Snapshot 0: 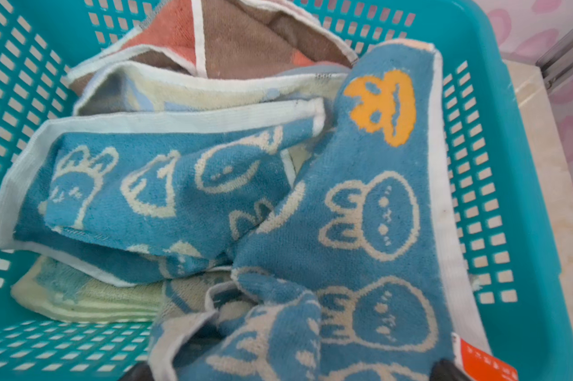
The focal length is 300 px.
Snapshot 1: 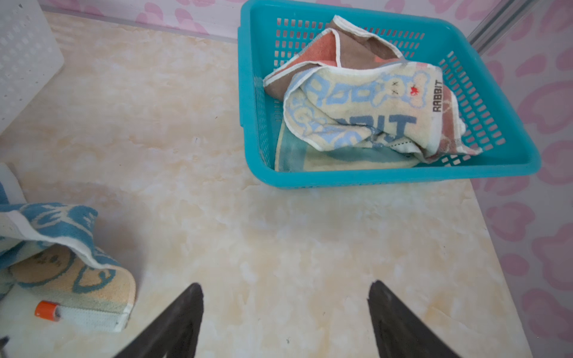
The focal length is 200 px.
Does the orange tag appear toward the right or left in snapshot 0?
right
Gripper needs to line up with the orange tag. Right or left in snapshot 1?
left
